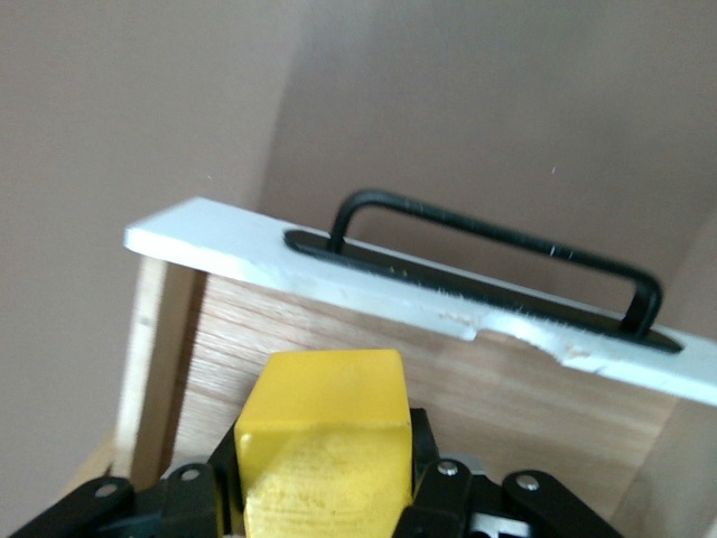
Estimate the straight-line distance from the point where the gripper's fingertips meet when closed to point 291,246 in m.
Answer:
0.078

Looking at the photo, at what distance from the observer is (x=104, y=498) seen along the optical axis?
102mm

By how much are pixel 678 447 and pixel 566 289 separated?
142 mm

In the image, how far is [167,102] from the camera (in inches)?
12.50

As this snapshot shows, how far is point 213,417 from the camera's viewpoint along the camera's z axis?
0.260m

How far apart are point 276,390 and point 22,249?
33.4 cm

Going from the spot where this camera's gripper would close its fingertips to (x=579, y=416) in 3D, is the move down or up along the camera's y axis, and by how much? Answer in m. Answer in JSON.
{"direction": "down", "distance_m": 0.034}

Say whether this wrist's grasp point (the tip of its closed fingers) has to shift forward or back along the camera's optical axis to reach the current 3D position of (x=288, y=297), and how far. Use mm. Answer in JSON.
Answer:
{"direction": "forward", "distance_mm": 78}

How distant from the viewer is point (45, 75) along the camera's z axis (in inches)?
12.24

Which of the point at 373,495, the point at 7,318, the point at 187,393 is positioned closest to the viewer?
the point at 373,495

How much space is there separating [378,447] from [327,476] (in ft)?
0.057

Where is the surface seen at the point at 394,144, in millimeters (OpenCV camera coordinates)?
(25, -96, 329)

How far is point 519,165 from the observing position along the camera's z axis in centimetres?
33.5

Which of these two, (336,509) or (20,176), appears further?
(20,176)

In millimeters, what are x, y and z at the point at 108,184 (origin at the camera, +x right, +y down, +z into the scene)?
(-198, -68, 337)

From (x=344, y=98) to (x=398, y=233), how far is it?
0.365 ft

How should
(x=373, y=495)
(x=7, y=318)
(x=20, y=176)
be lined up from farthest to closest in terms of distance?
(x=7, y=318) > (x=20, y=176) > (x=373, y=495)

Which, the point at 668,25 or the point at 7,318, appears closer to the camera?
the point at 668,25

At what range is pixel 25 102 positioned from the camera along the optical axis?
12.47 inches

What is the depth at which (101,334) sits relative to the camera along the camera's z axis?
375mm

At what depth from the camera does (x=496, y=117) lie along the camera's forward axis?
323mm

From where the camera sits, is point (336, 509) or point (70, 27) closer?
point (336, 509)

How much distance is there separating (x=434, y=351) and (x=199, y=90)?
24.8cm

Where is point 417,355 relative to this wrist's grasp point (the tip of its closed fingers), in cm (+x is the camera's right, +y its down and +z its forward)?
(4.4, -0.9, 9.5)

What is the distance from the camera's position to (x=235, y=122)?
1.059 ft

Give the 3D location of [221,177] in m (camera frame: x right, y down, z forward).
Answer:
(-0.109, -0.072, 0.336)

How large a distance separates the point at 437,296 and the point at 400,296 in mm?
20
